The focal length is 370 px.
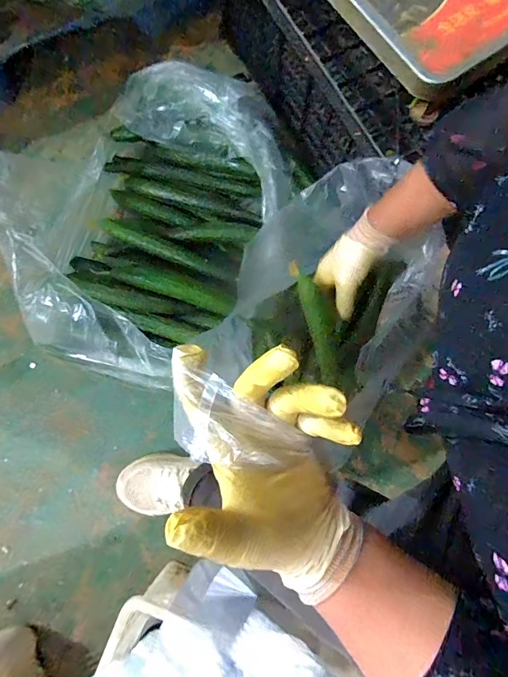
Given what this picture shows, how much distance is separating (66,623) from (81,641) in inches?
1.63

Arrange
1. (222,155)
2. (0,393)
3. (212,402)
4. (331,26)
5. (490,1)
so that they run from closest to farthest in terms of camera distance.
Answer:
(212,402)
(490,1)
(331,26)
(222,155)
(0,393)

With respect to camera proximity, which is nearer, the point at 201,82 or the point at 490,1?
the point at 490,1

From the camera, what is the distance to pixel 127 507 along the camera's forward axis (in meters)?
0.710

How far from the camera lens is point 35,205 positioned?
1.919 ft

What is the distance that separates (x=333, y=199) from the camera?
1.789 feet

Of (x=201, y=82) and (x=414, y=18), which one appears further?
(x=201, y=82)

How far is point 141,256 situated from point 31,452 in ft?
1.387

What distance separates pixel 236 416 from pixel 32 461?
2.091 ft

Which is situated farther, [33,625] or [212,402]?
[33,625]

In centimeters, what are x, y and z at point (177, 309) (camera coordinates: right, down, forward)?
(-12.9, -5.3, 64.7)

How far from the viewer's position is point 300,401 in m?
0.249

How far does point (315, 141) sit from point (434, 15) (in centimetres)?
29.4

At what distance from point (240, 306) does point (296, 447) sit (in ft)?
1.135

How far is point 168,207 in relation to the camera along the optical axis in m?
0.707

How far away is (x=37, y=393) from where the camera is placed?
0.750m

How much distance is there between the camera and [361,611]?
0.262m

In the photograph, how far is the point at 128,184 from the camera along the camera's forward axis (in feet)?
2.353

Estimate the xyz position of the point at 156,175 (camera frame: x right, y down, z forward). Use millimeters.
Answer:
(-189, -321, 714)

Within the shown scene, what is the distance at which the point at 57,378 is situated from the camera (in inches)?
29.54

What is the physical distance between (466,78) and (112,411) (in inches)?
30.34

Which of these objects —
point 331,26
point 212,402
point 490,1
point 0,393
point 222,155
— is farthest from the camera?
point 0,393

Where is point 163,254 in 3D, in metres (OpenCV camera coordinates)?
(-0.153, -0.145, 0.632)
